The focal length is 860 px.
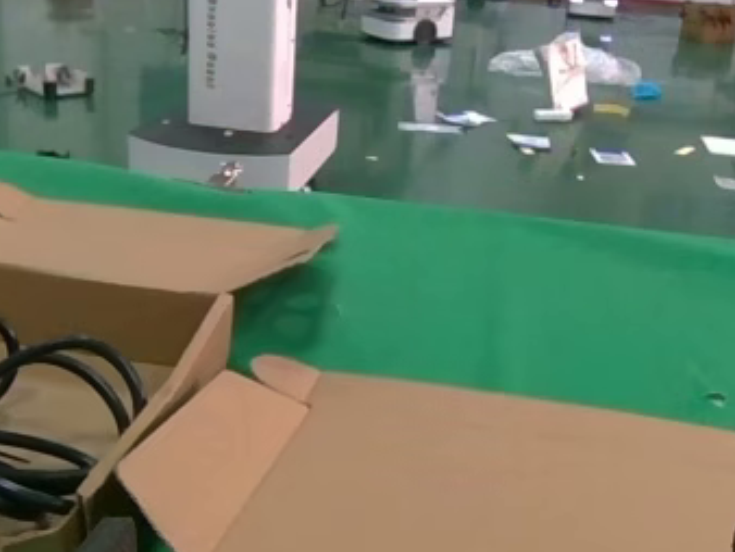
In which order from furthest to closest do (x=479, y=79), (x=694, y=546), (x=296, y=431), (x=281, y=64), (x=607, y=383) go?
1. (x=479, y=79)
2. (x=281, y=64)
3. (x=607, y=383)
4. (x=296, y=431)
5. (x=694, y=546)

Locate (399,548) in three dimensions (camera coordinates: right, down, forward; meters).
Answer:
(0.012, 0.104, 0.339)

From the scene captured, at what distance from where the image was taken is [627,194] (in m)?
3.203

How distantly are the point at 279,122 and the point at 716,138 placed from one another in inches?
90.34

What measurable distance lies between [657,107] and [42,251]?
4.274 m

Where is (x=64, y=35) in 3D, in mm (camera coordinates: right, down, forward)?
(-1896, -1499, 5190)

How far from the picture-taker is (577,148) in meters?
3.676

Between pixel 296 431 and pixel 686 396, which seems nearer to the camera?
pixel 296 431

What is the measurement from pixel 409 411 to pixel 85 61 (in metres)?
4.627

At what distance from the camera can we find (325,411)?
46.5 cm

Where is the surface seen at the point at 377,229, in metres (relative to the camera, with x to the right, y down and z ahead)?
(0.008, -0.041, 0.727)

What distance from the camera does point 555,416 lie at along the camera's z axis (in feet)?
1.574

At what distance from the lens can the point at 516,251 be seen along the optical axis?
705 mm

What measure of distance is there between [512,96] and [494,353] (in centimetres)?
406.2

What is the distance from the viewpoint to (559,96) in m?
4.265

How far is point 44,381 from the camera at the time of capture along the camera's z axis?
496 millimetres

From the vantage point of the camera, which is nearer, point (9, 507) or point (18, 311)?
point (9, 507)

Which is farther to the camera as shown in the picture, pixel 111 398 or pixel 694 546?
pixel 111 398

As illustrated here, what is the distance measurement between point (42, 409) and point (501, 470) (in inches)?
9.70

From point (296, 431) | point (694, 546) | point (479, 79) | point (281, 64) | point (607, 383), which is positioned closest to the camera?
point (694, 546)

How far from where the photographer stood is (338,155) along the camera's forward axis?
3392mm

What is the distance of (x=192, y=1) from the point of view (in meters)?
2.513

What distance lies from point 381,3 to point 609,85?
5.148ft
